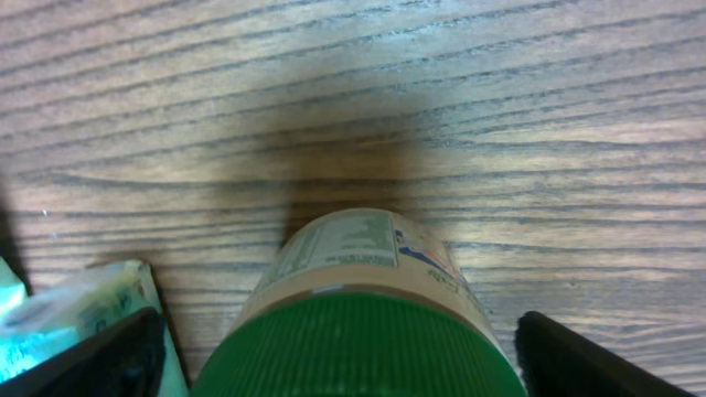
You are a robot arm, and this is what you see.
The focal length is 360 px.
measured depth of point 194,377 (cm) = 14.2
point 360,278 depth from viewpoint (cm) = 6.9
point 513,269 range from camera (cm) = 12.6
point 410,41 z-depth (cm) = 11.1
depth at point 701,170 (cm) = 11.5
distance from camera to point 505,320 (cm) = 13.1
